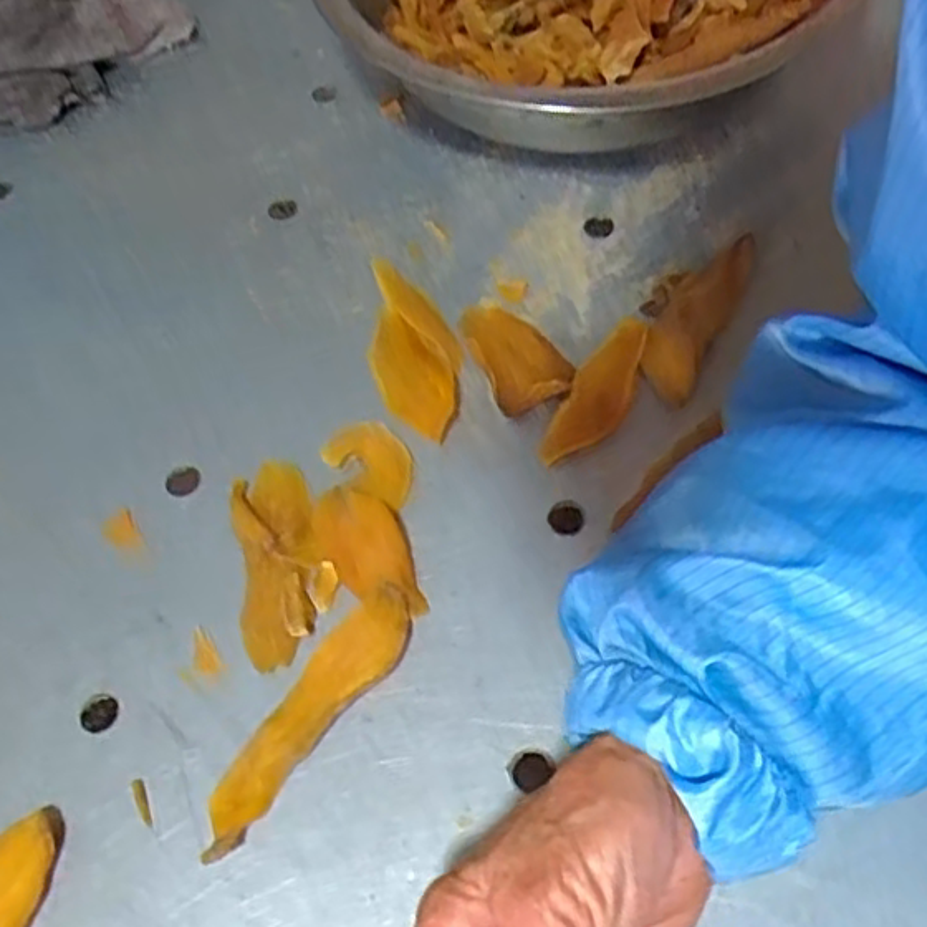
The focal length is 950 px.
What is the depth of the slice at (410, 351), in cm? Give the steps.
Endpoints: (375, 259), (439, 443)
Real size ~ 9.0 cm
Size in pixels = sqrt((439 - 375)**2 + (443 - 259)**2) = 195 px
Depth = focal length * real size / size in pixels = 950 * 9.0 / 195 = 43.8 cm
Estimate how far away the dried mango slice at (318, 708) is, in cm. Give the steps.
Endpoints: (412, 617), (203, 854)
Real size ~ 11.9 cm
Size in pixels = sqrt((412 - 203)**2 + (854 - 617)**2) = 316 px
Depth = focal length * real size / size in pixels = 950 * 11.9 / 316 = 35.8 cm
